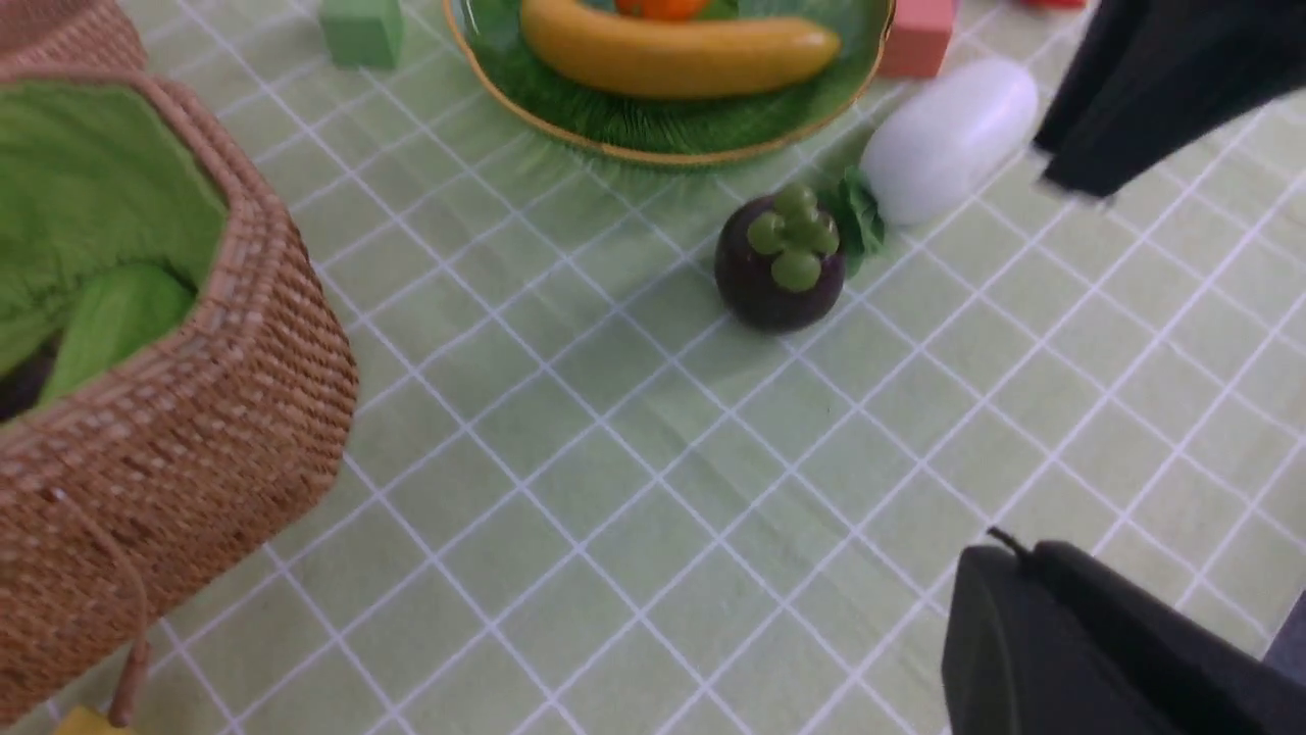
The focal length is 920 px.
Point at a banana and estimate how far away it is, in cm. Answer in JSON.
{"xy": [673, 55], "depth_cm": 48.4}
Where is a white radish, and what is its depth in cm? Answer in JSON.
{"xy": [950, 139], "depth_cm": 47.7}
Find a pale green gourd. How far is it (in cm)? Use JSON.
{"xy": [112, 316], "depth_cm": 37.6}
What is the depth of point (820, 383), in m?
0.46
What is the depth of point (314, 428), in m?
0.37
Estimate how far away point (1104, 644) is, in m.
0.09
